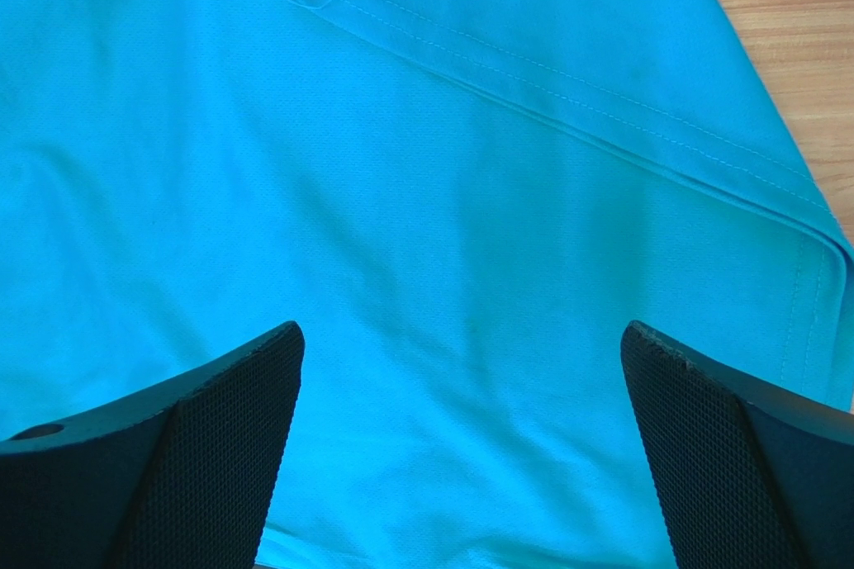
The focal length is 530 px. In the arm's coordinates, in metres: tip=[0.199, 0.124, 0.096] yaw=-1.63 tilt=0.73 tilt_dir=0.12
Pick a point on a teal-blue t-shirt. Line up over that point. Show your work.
Teal-blue t-shirt: at (457, 167)
Where the gripper would land: (500, 276)
Gap right in the picture ≈ -0.018 m
Gap up in the picture ≈ 0.047 m
Picture right, in the arm's axes = (cos(yaw), sin(yaw)) = (cos(-1.63), sin(-1.63)) = (-0.059, -0.998)
Picture up, in the arm's axes = (-sin(yaw), cos(yaw)) = (0.998, -0.059)
Move = gap right × picture right + gap up × picture up = -0.018 × (-0.059, -0.998) + 0.047 × (0.998, -0.059) = (0.048, 0.015) m
New position = tip + move = (0.199, 0.124) + (0.048, 0.015) = (0.247, 0.139) m
Distance to move = √(0.048² + 0.015²) = 0.050 m
Already lined up (within 0.02 m)? 0.050 ≥ 0.02, so no
